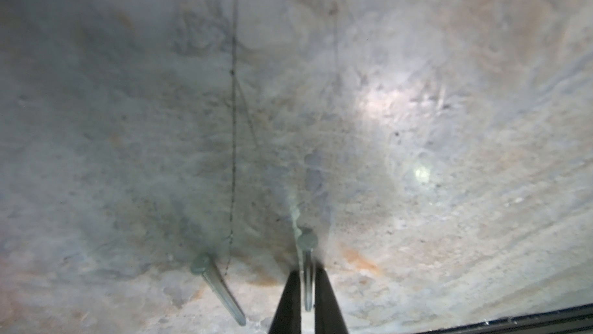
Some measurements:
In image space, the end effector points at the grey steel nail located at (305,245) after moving up.
